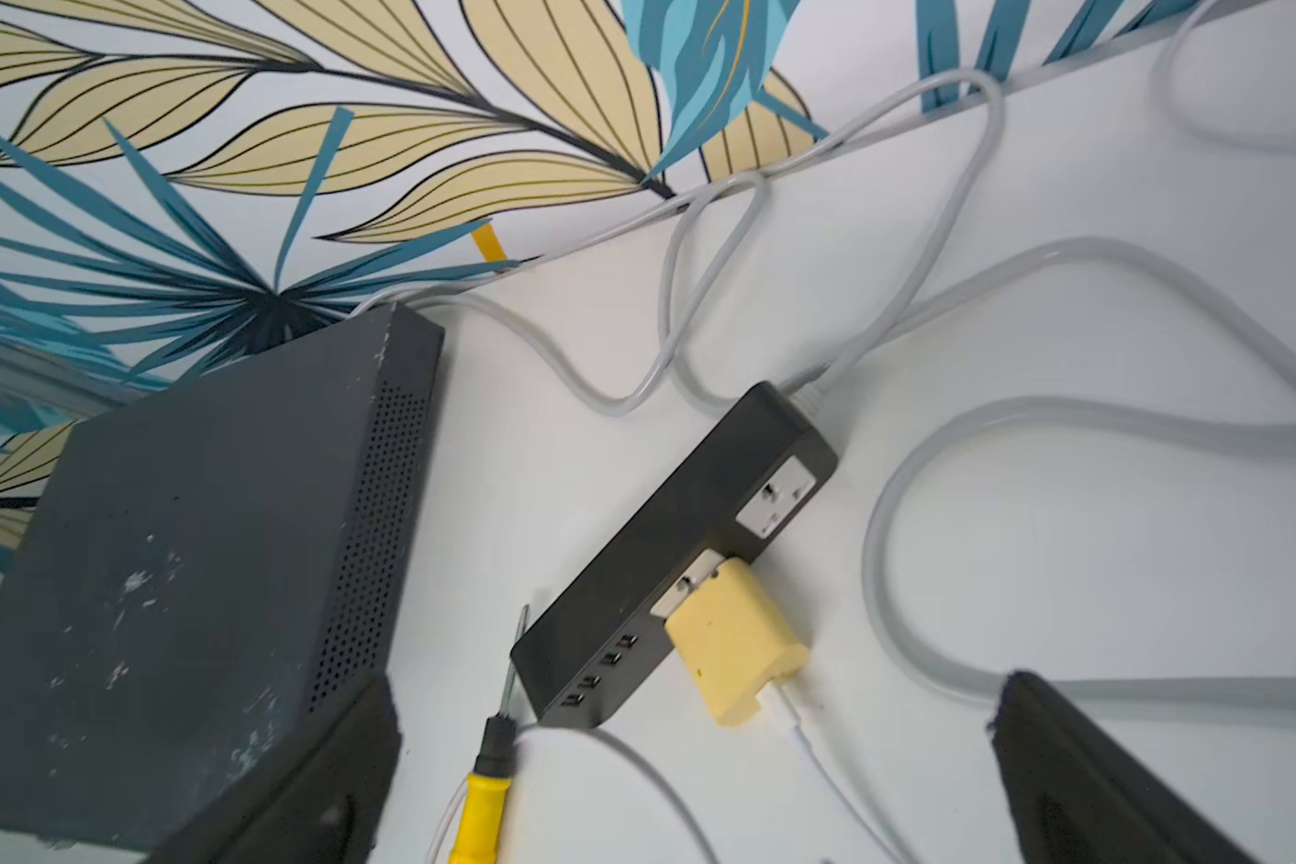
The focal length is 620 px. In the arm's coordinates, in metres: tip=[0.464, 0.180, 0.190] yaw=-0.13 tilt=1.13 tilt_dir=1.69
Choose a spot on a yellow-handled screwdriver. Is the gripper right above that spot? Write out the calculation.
Yellow-handled screwdriver: at (488, 785)
Spot straight below the gripper: (917, 766)
Offset right in the picture ≈ -0.185 m
Offset up in the picture ≈ -0.005 m
Picture right, in the arm's axes = (cos(yaw), sin(yaw)) = (cos(-0.13), sin(-0.13)) = (0.992, -0.130)
Picture up, in the arm's axes = (-sin(yaw), cos(yaw)) = (0.130, 0.992)
Move = offset right * picture right + offset up * picture up = -0.185 * (0.992, -0.130) + (-0.005) * (0.130, 0.992) = (-0.184, 0.019) m
Goal = tip + move = (0.464, 0.180) + (-0.184, 0.019) = (0.280, 0.199) m
Distance to move = sqrt((-0.184)^2 + 0.019^2) = 0.185 m
Lined up (within 0.02 m)? 0.185 >= 0.02, so no
